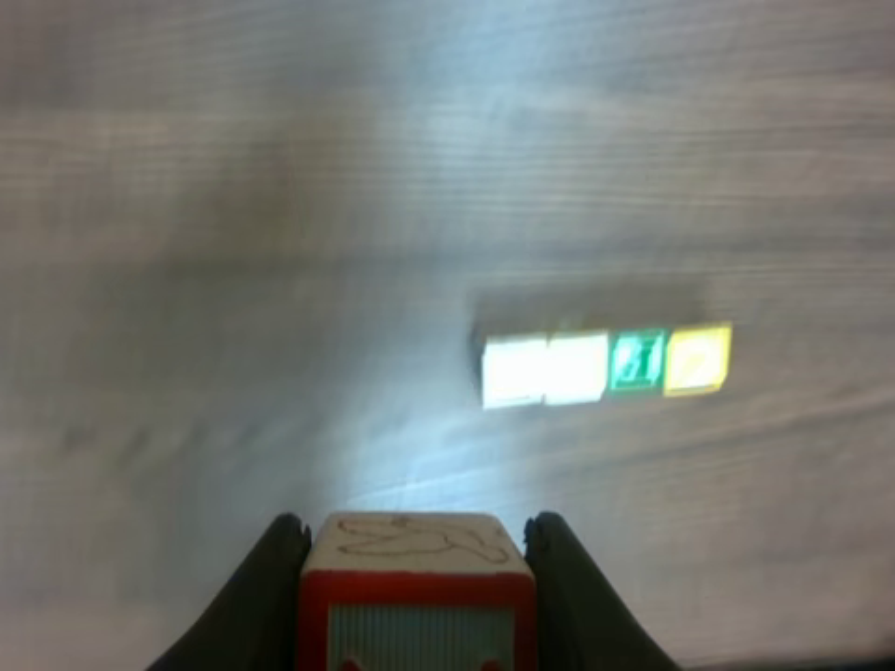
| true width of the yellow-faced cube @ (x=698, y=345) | 3.1 cm. |
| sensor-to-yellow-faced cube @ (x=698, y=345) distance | 29.4 cm. |
